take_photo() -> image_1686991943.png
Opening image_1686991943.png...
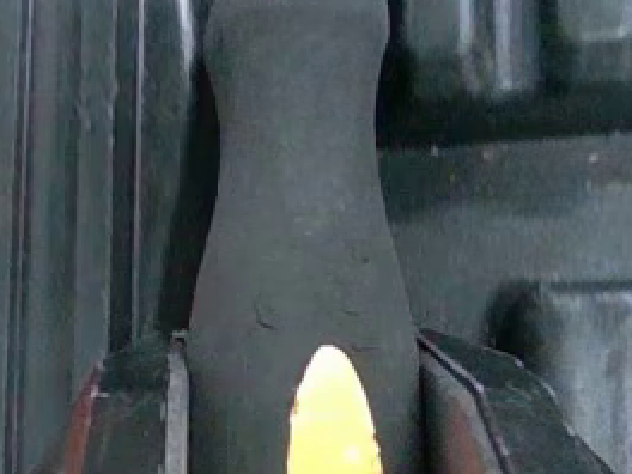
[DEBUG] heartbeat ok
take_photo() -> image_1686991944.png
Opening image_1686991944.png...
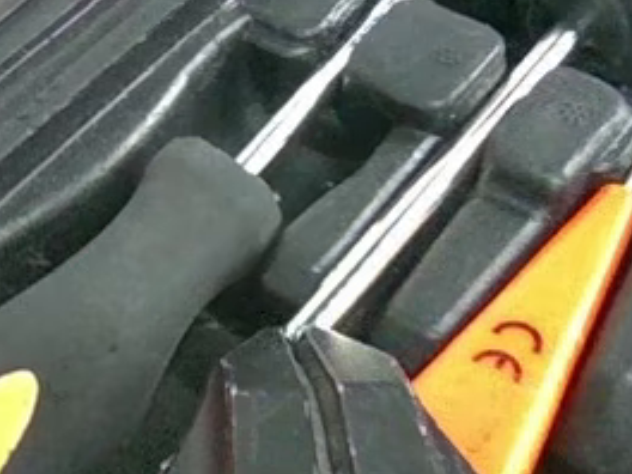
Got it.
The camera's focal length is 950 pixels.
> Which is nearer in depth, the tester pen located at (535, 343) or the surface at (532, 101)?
The tester pen located at (535, 343) is closer.
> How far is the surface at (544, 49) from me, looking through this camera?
I'd say 13.8 cm.
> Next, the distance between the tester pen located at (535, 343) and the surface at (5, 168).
I get 6.2 cm.
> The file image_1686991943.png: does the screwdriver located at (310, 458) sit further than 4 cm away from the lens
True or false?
true
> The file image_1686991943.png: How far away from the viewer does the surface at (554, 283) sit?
10.1 cm.
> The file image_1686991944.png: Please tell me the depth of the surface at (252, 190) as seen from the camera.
Roughly 11.2 cm from the viewpoint.
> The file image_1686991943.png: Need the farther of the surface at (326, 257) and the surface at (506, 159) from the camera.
It's the surface at (506, 159).
